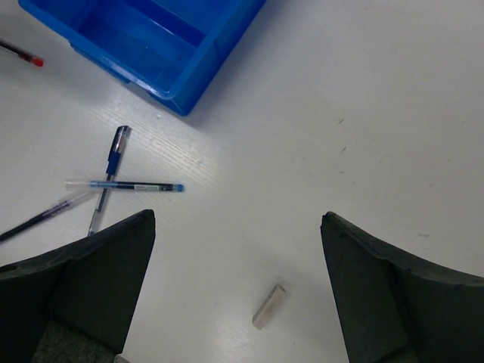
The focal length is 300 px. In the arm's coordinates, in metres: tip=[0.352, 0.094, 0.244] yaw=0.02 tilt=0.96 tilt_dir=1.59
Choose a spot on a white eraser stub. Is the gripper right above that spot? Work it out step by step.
White eraser stub: pixel (270, 305)
Where the gripper would land: (244, 211)
Gap right in the image ~ 0.032 m
Gap up in the image ~ -0.116 m
Image right, in the arm's axes = (cos(yaw), sin(yaw)) = (cos(0.02), sin(0.02)) = (1.000, 0.020)
Image up, in the arm's axes = (-sin(yaw), cos(yaw)) = (-0.020, 1.000)
Move = gap right * image right + gap up * image up = 0.032 * (1.000, 0.020) + (-0.116) * (-0.020, 1.000) = (0.034, -0.115) m
Goal = tip + move = (0.352, 0.094) + (0.034, -0.115) = (0.386, -0.021) m
Distance to move = sqrt(0.034**2 + (-0.115)**2) = 0.120 m
Lined up (within 0.02 m)? 0.120 >= 0.02, so no
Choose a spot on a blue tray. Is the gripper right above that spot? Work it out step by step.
Blue tray: pixel (144, 38)
Where the gripper would land: (244, 211)
Gap right in the image ~ -0.133 m
Gap up in the image ~ 0.226 m
Image right, in the arm's axes = (cos(yaw), sin(yaw)) = (cos(0.02), sin(0.02)) = (1.000, 0.020)
Image up, in the arm's axes = (-sin(yaw), cos(yaw)) = (-0.020, 1.000)
Move = gap right * image right + gap up * image up = -0.133 * (1.000, 0.020) + 0.226 * (-0.020, 1.000) = (-0.138, 0.223) m
Goal = tip + move = (0.352, 0.094) + (-0.138, 0.223) = (0.214, 0.317) m
Distance to move = sqrt((-0.138)**2 + 0.223**2) = 0.262 m
Lined up (within 0.02 m)? 0.262 >= 0.02, so no
